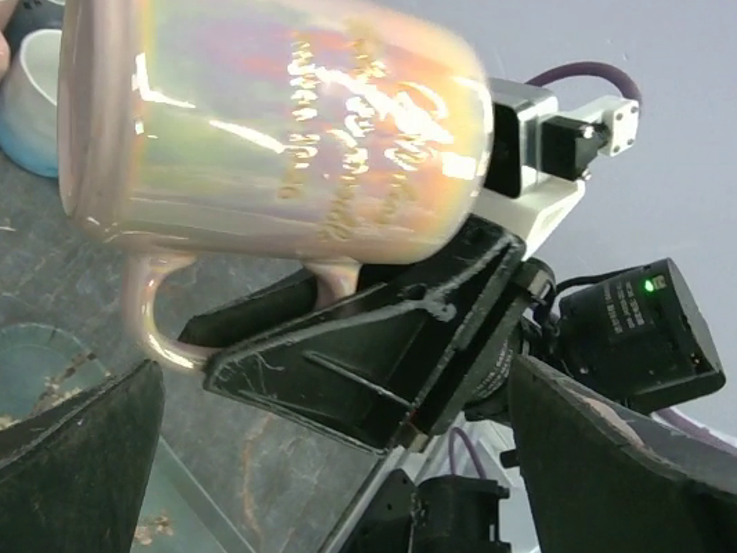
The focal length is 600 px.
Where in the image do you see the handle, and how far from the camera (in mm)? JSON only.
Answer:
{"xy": [138, 318], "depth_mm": 180}

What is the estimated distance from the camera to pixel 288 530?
506mm

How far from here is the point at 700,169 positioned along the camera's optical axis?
1.945 feet

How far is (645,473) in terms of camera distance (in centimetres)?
8.3

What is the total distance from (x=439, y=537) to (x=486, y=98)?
37.2 centimetres

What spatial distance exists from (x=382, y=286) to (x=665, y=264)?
5.40 inches

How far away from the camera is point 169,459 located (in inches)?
17.44

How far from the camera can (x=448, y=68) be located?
0.581 ft

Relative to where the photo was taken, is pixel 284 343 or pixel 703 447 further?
pixel 284 343

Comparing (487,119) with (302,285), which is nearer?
(487,119)

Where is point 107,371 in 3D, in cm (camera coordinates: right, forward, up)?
(-19.6, 43.6, -7.1)

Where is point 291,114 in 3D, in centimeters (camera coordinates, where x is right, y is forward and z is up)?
(-2.0, 15.2, 4.1)

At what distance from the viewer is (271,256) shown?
0.608 ft

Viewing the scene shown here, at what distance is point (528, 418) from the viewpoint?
13.3 centimetres

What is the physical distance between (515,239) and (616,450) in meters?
0.14

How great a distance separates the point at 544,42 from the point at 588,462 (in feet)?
1.88

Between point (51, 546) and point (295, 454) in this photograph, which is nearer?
point (51, 546)

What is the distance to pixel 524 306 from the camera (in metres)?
0.24
